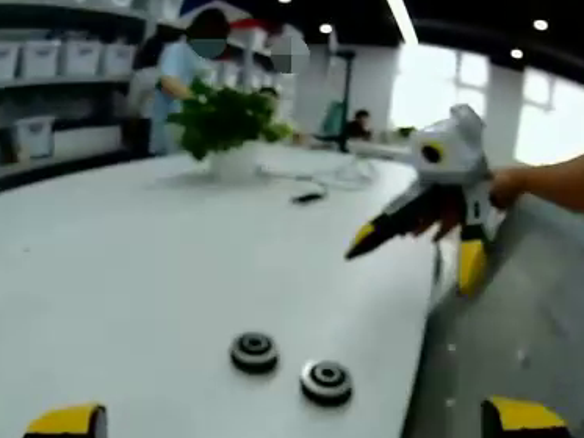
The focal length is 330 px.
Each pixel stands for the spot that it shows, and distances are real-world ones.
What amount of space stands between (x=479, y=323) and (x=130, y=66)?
267.9cm

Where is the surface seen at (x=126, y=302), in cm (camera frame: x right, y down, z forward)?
(-19.1, 9.3, 34.0)

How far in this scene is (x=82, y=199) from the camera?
72.6cm

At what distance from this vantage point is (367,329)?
34.1 centimetres

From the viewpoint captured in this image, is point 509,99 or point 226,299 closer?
point 226,299

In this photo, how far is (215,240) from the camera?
1.780 feet

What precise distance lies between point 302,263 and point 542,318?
338 millimetres

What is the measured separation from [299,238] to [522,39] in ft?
15.898

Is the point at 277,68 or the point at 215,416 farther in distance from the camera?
the point at 277,68

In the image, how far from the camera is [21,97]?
1.735 meters

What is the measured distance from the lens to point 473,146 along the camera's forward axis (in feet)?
1.086

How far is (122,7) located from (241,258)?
2.568 metres

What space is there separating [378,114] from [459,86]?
140.9 cm

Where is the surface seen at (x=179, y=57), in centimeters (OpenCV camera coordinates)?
(-61.8, -91.7, 163.3)

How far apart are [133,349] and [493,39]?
5451 mm

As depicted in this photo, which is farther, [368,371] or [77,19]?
[77,19]

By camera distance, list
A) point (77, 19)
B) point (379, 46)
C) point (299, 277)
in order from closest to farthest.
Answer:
point (299, 277) → point (77, 19) → point (379, 46)

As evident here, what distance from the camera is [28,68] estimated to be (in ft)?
4.843

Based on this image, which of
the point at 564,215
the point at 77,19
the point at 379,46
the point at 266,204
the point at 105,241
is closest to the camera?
the point at 564,215

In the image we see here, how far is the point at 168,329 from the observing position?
0.306 m

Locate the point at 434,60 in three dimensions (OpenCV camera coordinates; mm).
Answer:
(2198, -2525, 4453)

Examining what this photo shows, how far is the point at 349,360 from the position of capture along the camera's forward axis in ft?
0.950

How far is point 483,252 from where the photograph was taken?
0.339 meters
